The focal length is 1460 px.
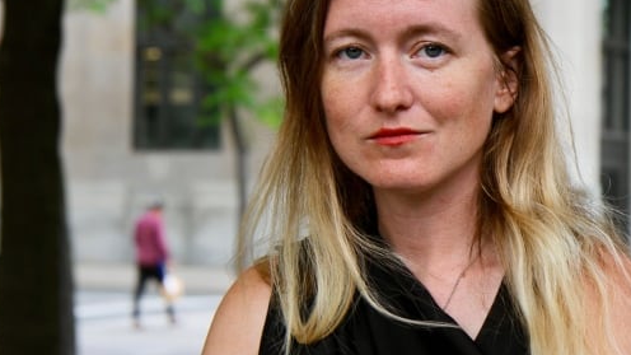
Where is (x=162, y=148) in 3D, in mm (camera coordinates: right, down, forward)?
(-4002, -765, 38274)

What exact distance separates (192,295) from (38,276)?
2002 centimetres

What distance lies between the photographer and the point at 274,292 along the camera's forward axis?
2298mm

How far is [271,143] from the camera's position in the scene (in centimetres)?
260

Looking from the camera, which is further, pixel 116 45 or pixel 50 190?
pixel 116 45

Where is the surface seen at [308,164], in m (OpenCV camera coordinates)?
(-0.01, -0.02, 2.42)

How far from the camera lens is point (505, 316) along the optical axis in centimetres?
222

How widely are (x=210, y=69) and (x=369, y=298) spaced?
30086 millimetres

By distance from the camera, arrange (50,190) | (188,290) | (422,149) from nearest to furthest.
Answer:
(422,149) → (50,190) → (188,290)

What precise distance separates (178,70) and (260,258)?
35950 millimetres

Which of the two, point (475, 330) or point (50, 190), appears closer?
point (475, 330)

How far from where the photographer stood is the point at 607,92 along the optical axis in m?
40.0

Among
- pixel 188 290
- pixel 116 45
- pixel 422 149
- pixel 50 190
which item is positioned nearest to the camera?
pixel 422 149

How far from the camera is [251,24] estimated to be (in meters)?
30.6

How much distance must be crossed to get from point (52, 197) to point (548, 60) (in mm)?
6660

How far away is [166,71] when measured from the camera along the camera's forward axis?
3823 centimetres

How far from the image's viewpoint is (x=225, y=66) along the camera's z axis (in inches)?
1273

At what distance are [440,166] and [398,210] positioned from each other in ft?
0.45

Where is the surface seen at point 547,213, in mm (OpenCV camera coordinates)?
(369, 57, 2321)

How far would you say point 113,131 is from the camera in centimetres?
3835

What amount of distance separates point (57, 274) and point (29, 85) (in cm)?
113

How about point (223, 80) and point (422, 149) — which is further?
point (223, 80)

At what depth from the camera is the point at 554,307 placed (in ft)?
7.14
